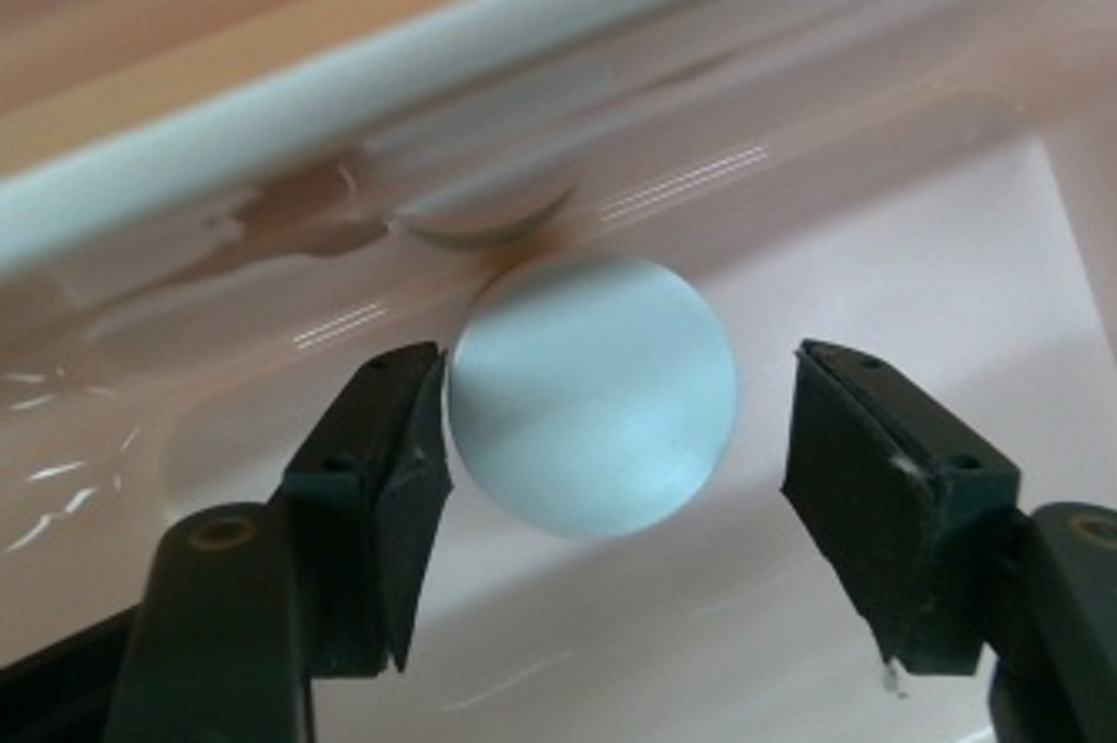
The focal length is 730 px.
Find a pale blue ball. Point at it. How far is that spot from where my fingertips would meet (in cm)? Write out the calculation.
Where the fingertips would meet: pixel (610, 400), depth ≈ 11.4 cm
Pale blue ball: pixel (593, 399), depth ≈ 9.1 cm
Ahead = object depth - fingertip depth = 9.1 - 11.4 = -2.3 cm
Right of the fingertips ≈ -0.4 cm
Down from the fingertips ≈ -0.1 cm
Straight-line distance = √(ahead² + right² + down²) = √((-2.3)² + (-0.4)² + (-0.1)²) = 2.3 cm
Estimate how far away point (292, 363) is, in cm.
14.8
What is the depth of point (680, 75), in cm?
14.2
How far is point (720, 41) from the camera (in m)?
0.140
